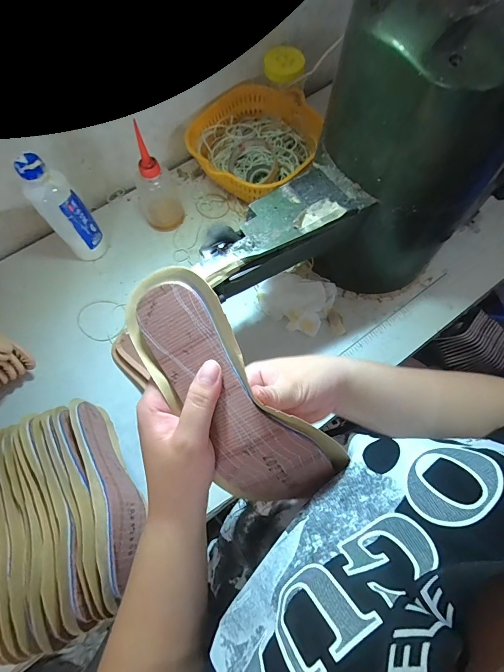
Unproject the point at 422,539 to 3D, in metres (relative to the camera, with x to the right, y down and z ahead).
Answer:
(0.105, 0.125, 0.206)

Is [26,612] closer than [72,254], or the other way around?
[26,612]

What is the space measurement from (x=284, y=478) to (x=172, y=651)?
14.1cm

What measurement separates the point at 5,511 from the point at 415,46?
0.576 metres

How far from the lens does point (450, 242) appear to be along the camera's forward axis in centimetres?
56.2

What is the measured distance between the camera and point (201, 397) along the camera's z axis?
0.787ft

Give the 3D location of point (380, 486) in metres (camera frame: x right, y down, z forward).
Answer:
(0.095, 0.111, 0.248)

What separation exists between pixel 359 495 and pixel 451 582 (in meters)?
0.087

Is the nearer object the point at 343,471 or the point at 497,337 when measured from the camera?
the point at 343,471

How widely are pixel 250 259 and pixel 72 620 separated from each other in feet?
1.332

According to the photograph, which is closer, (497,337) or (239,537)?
(239,537)

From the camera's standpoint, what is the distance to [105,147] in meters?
0.543

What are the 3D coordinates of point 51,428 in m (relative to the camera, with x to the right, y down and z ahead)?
(-0.243, 0.113, 0.413)

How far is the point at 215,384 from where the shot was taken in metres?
0.245

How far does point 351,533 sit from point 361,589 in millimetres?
42

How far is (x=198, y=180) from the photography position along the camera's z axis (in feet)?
2.014

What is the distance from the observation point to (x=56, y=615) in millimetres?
333

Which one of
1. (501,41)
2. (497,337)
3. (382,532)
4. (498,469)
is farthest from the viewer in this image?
(497,337)

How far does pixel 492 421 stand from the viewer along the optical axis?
0.314 m

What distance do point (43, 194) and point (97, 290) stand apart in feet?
0.500

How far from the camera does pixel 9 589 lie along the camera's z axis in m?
0.328

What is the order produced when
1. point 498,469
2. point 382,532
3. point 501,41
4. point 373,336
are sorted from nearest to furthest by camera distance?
1. point 498,469
2. point 382,532
3. point 501,41
4. point 373,336

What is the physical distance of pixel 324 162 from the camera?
398mm
